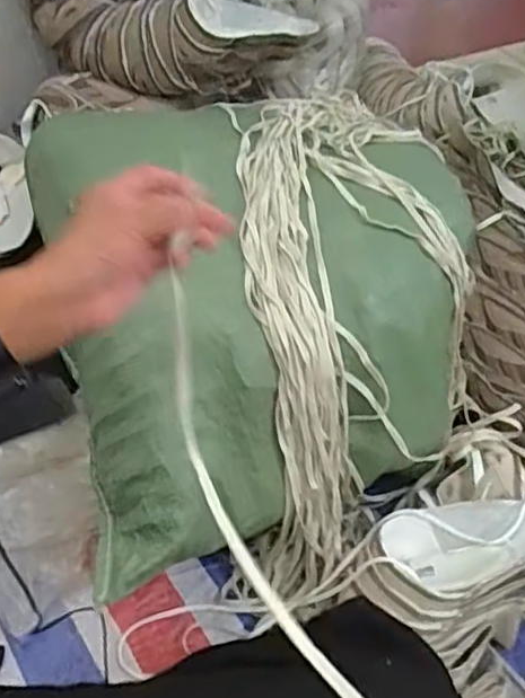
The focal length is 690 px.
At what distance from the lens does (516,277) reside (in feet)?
3.054

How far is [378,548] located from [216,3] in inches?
33.48

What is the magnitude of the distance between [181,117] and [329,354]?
1.434 ft

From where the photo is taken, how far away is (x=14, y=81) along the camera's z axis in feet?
3.823

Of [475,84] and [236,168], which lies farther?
[475,84]

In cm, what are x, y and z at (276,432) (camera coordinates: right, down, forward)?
(1.4, 8.8, 74.9)

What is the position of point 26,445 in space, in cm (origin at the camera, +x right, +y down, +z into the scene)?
(-29.0, 11.9, 85.1)

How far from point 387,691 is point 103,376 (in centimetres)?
41.9

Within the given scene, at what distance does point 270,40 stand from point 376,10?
125.2cm

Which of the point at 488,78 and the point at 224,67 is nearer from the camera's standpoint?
the point at 224,67

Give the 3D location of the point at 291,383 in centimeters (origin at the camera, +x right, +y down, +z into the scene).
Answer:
(3.0, 3.5, 72.2)

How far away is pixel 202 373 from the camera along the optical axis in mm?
720

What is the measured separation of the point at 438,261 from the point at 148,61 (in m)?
0.604

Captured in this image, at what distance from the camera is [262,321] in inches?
28.44

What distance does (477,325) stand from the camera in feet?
3.043

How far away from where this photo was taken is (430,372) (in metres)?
0.755

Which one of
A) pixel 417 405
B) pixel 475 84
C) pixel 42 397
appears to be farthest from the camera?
pixel 475 84

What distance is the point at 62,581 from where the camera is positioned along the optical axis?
84.4 cm

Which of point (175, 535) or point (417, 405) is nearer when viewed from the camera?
point (175, 535)

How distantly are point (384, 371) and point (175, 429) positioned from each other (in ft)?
0.752

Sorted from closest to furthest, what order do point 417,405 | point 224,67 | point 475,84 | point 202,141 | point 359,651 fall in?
point 359,651, point 417,405, point 202,141, point 224,67, point 475,84

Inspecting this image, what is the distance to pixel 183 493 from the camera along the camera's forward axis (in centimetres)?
69.9

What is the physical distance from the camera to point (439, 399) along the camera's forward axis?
0.778 m
